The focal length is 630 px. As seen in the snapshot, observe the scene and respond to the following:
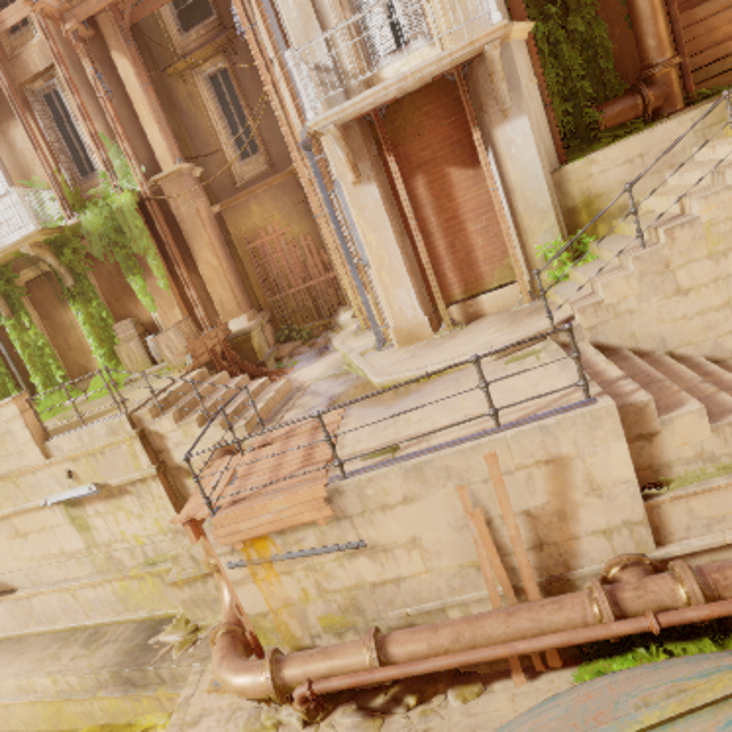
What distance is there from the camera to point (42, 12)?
14.4 meters

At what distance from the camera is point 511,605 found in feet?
26.6

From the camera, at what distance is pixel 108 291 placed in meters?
17.5

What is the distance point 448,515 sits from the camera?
8104 mm

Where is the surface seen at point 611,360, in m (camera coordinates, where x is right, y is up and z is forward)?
(3.57, 0.02, 10.21)

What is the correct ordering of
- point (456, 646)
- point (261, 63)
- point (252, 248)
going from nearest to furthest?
point (456, 646) < point (261, 63) < point (252, 248)

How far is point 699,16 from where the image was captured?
45.9ft

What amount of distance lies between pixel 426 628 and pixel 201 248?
1214cm

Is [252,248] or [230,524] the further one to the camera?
[252,248]

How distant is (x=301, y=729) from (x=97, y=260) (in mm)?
13805

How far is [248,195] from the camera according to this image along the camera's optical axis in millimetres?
18063

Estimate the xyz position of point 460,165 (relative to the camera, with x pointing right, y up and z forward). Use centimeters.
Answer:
(162, 364, 1260)

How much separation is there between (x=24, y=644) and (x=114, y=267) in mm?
10394

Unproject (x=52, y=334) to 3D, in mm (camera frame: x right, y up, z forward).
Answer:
(-9511, 958, 17930)

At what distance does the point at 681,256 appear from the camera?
10.2 meters

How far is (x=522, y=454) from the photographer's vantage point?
25.7 feet

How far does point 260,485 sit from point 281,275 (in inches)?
441

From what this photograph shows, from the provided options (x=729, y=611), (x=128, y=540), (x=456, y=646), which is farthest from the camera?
(x=128, y=540)

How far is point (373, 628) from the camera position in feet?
26.8

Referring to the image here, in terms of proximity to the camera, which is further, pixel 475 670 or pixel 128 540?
pixel 128 540

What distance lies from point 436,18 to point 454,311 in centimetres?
511

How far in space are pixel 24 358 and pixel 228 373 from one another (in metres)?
7.14

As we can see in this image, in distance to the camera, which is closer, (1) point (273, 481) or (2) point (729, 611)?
(2) point (729, 611)
